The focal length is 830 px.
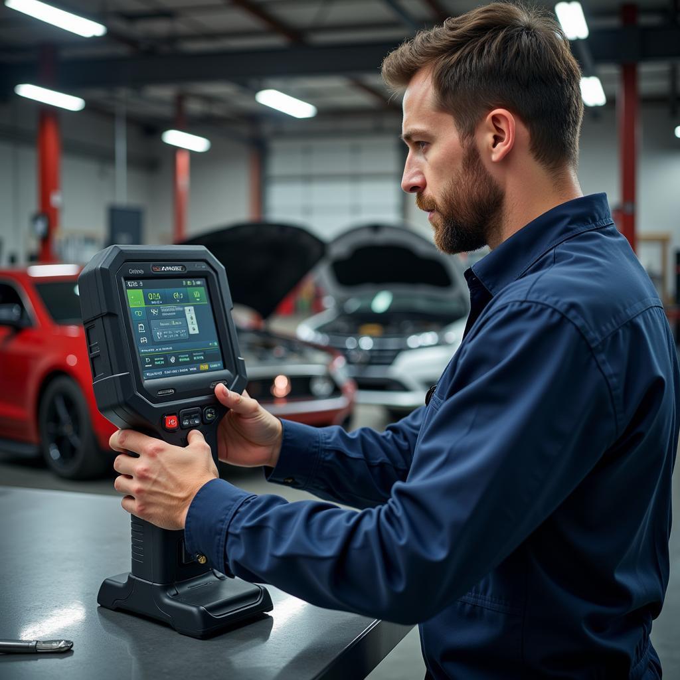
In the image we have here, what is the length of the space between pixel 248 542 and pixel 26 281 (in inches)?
193

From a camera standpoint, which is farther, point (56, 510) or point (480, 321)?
point (56, 510)

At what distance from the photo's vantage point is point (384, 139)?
20.2 meters

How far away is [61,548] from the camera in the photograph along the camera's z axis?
1479 mm

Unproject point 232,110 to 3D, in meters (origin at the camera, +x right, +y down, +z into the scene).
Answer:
(-2.55, -5.45, 19.78)

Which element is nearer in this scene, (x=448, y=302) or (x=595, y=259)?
(x=595, y=259)

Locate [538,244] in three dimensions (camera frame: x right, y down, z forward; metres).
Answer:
(0.27, -0.13, 1.13)

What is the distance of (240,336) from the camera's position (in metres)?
6.04

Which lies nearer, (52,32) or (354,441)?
(354,441)

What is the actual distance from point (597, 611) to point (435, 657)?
0.22 metres

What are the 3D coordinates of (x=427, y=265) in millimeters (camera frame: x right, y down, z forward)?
(756, -647, 7203)

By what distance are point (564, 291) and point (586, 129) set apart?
1804 cm

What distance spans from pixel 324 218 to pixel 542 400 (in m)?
20.2

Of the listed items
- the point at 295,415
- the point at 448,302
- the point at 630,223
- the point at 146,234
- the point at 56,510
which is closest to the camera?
the point at 56,510

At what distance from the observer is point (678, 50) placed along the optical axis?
32.4ft

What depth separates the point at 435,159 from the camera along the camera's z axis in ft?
3.86

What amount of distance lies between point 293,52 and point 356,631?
11030 mm

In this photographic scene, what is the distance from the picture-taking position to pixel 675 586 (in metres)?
3.48

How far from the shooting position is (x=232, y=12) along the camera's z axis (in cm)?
1228

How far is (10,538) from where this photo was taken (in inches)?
60.5

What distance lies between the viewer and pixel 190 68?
1159 cm

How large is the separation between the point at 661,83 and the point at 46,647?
1608 centimetres

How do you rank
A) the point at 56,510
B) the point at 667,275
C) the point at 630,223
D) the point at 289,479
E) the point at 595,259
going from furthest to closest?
1. the point at 667,275
2. the point at 630,223
3. the point at 56,510
4. the point at 289,479
5. the point at 595,259
